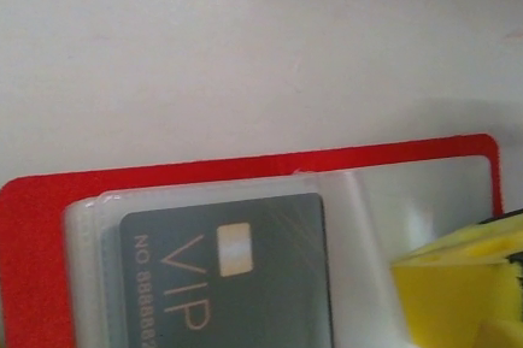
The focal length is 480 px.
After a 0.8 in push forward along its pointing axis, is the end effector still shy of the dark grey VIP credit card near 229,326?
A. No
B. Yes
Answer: A
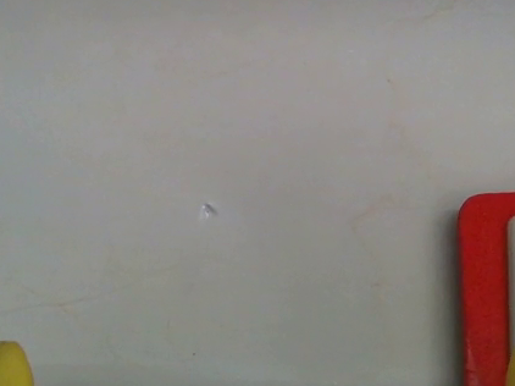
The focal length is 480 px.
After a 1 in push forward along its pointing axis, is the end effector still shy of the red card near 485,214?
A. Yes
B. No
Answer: A
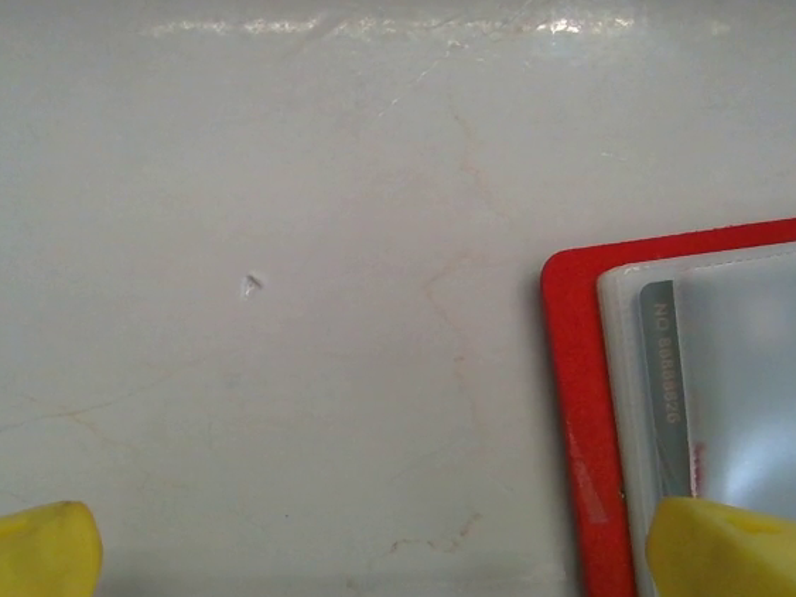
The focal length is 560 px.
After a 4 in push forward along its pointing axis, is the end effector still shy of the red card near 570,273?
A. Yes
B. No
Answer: B
